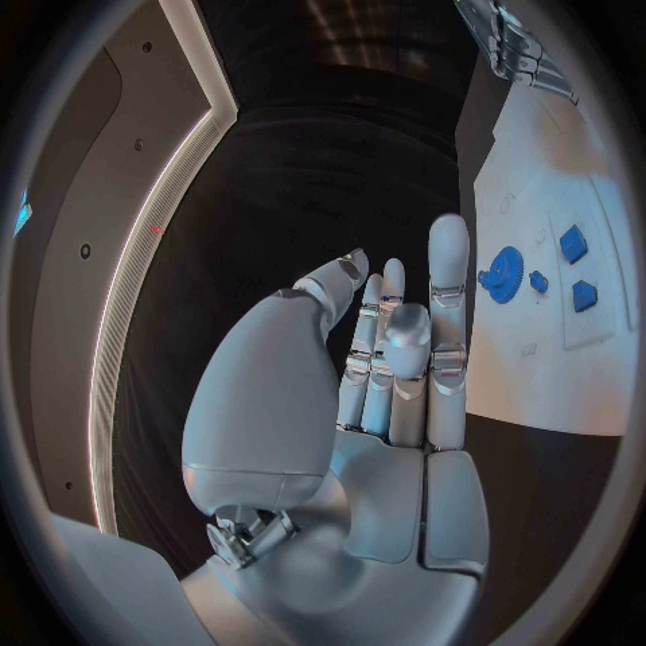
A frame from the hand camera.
The surface at x=252, y=155: less than 43 centimetres from camera? -> No
Between the surface at x=312, y=220 and the surface at x=268, y=178, what's closest to the camera? -> The surface at x=312, y=220
Tell me the distance between the surface at x=268, y=178 and the surface at x=312, y=220. (in cm) -> 37.1 centimetres
Would you say the surface at x=159, y=326 sits under 50 centimetres away from the camera? -> No
Say the depth of the surface at x=298, y=147. (in cm) -> 78.8 centimetres
Estimate the camera's range to the surface at x=272, y=214. (in cm) -> 71.0 centimetres
How far from the camera would you say the surface at x=299, y=167 is in cm? -> 74.5 centimetres
